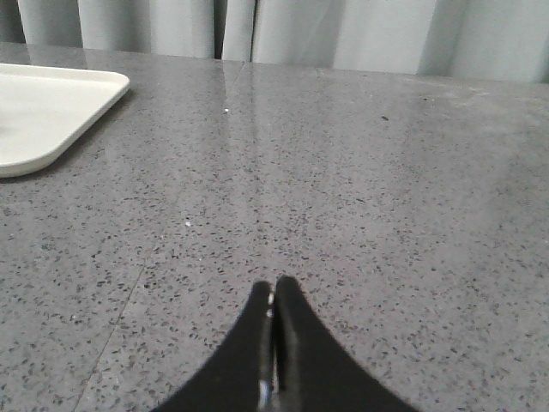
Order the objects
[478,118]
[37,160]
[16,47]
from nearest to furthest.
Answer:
[37,160], [478,118], [16,47]

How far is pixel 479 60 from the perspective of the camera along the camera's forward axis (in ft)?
1.966

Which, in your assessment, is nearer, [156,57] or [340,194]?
[340,194]

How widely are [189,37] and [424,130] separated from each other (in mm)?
354

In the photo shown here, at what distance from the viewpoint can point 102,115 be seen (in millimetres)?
387

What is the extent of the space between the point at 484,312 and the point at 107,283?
18.2 cm

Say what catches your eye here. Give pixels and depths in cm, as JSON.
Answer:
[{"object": "plate", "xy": [51, 112], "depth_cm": 38.0}]

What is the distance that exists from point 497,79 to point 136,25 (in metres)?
0.517

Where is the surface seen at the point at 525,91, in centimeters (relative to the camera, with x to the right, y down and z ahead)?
(32.9, -13.6, 55.3)

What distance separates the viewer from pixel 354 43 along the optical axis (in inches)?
23.37

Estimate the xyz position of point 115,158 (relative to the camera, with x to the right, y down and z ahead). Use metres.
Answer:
(-0.117, -0.028, 0.317)

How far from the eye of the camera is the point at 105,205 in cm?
26.2

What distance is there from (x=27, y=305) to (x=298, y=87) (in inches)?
15.32

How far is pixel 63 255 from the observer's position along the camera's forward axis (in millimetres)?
221

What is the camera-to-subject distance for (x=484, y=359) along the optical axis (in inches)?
7.14

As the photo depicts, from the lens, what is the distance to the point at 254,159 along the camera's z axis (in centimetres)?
33.1

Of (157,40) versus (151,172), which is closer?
(151,172)

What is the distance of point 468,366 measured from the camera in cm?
17.8
